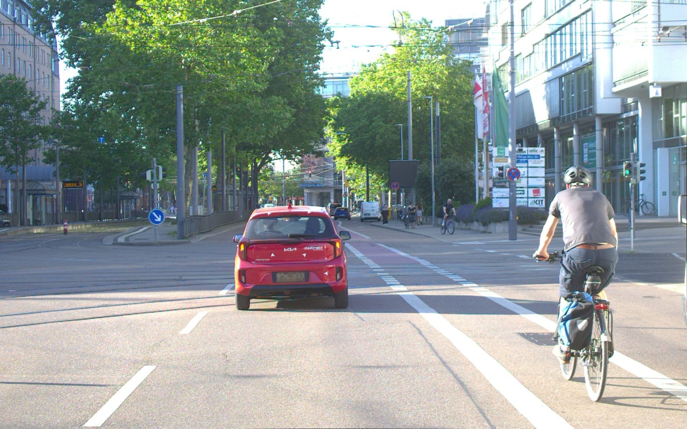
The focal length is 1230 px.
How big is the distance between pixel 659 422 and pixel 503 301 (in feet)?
31.3

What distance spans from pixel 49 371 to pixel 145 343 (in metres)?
2.32

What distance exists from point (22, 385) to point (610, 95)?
65.2 m

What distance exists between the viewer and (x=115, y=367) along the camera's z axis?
10.9m

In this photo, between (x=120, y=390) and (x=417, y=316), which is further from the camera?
(x=417, y=316)

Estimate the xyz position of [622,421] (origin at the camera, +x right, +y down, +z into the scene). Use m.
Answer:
(1.89, 1.41, 8.25)

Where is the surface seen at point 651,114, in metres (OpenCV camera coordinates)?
(16.79, -5.12, 66.42)

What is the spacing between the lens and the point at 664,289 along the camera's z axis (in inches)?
789

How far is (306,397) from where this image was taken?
29.9 ft

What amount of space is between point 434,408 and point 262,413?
4.00ft

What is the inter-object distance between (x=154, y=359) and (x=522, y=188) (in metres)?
41.3

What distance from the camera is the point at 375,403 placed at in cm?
894

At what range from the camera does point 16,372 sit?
34.2 feet

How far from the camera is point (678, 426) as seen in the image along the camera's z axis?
8.06 m

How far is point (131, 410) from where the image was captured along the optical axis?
341 inches

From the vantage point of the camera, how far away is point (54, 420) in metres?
8.25

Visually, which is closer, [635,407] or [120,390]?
[635,407]

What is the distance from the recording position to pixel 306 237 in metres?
16.7

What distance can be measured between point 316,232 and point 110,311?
3.13 meters

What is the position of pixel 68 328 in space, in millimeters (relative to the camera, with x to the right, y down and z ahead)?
(-3253, 1399, 14608)

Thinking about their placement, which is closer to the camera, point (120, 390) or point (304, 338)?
point (120, 390)

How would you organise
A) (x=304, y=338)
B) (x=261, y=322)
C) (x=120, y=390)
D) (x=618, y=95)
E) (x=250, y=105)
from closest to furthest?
(x=120, y=390) < (x=304, y=338) < (x=261, y=322) < (x=250, y=105) < (x=618, y=95)

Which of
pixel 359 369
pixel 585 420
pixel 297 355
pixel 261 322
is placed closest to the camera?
pixel 585 420
